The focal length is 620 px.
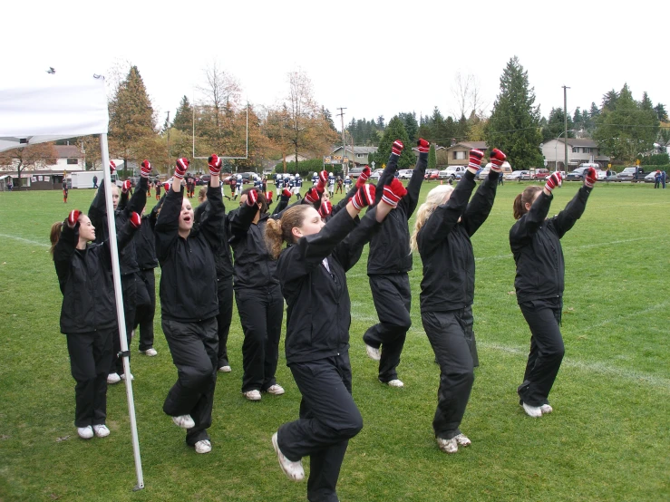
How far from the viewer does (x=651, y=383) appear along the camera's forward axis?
20.7ft

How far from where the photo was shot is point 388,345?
6.53 m

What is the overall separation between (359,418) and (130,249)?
424cm

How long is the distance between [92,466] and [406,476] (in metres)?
2.47

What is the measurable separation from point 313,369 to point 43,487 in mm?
2312

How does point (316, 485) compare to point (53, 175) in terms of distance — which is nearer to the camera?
point (316, 485)

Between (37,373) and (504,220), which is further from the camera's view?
(504,220)

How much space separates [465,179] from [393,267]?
1.99 meters

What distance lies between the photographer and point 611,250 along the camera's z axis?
1533cm

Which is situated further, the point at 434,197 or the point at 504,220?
the point at 504,220

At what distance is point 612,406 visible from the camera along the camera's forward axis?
18.9ft

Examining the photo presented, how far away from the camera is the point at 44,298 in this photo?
11031 millimetres

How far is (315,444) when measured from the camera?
13.0 ft

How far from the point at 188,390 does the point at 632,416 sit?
3.90 metres

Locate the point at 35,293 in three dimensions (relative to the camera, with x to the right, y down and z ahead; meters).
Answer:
(-5.59, 0.79, 11.50)

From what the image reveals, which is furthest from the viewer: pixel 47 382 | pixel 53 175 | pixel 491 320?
pixel 53 175

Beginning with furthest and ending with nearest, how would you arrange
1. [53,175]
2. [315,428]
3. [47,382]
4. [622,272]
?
[53,175], [622,272], [47,382], [315,428]

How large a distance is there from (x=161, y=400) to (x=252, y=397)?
940 millimetres

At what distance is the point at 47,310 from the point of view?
1017 cm

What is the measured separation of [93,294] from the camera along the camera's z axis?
5469 millimetres

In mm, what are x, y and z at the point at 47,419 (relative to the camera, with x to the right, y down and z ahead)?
(-2736, 1601, 5859)

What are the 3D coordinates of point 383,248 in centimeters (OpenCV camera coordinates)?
(51, -2, 654)

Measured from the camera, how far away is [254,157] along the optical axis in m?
66.2
